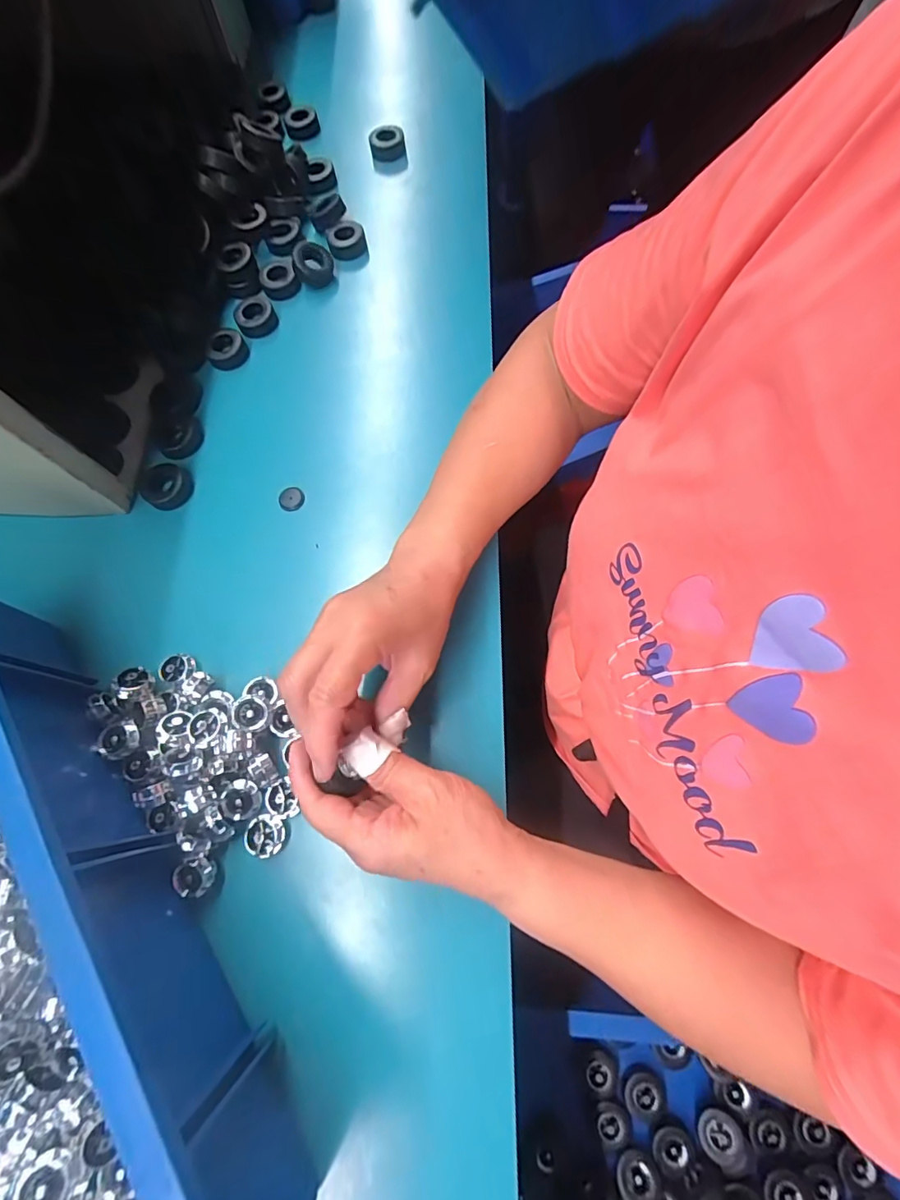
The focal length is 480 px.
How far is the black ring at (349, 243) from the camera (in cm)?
47.7
